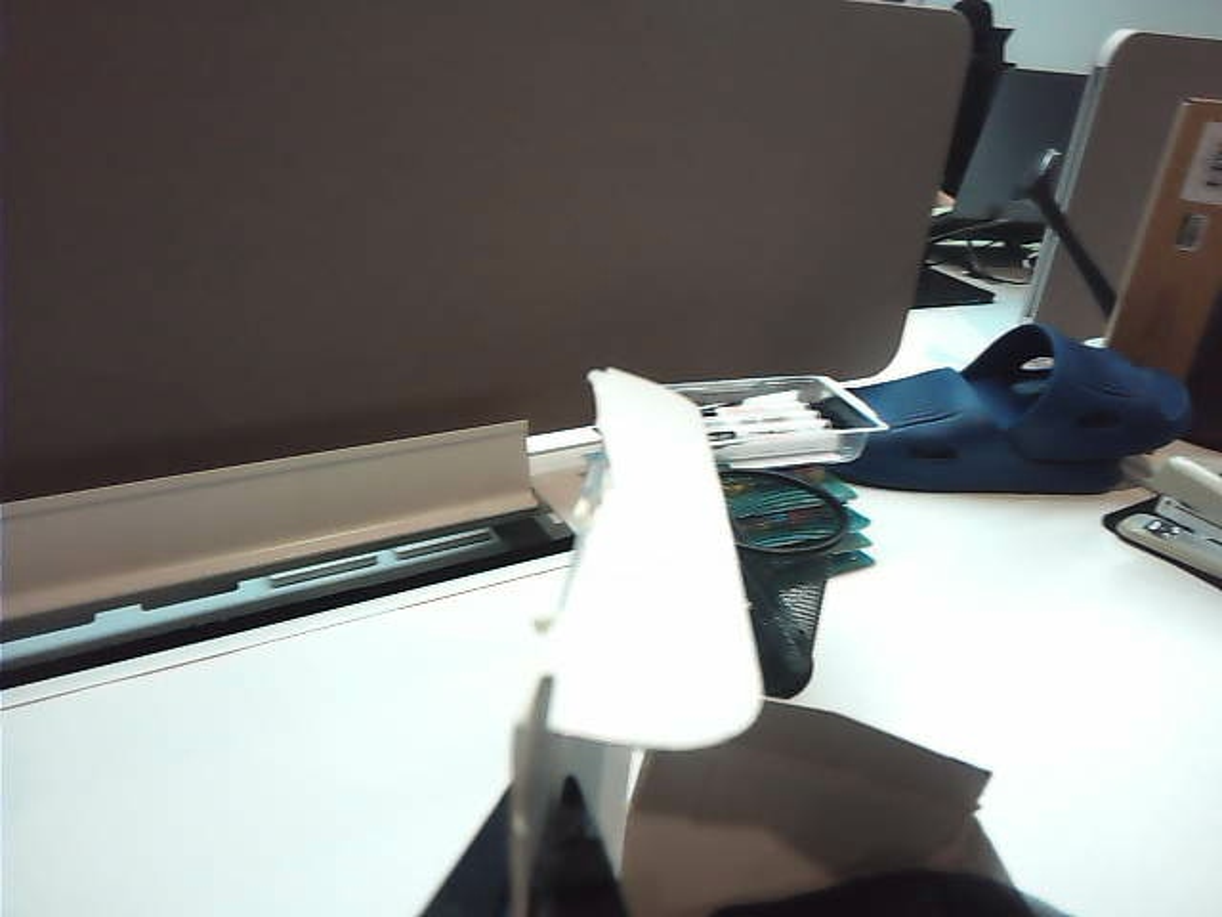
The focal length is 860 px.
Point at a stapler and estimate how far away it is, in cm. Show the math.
Position in the image: (1180, 530)
Endpoints: (1169, 459), (1169, 558)
Size in the image = 558 - 459 = 99 px
Physical size ≈ 7.1 cm
Distance = focal length · physical size / size in the image = 860 · 7.1 / 99 = 61.7 cm
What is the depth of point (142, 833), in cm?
37.1
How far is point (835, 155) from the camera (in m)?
0.71
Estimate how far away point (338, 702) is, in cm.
44.9
